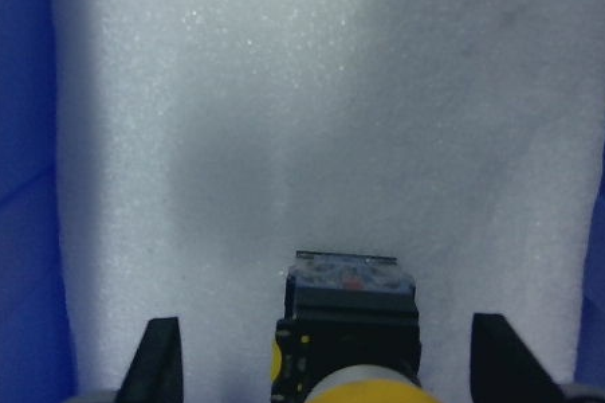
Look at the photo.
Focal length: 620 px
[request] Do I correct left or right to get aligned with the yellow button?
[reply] left
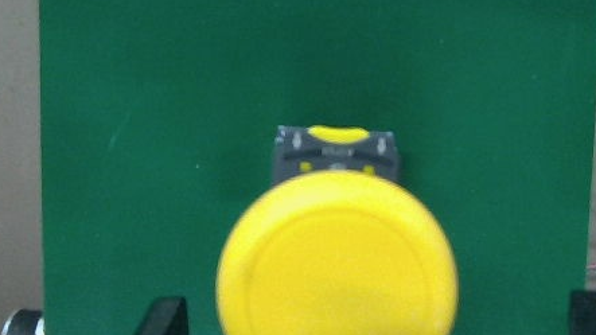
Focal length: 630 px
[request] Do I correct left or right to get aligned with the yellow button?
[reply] left
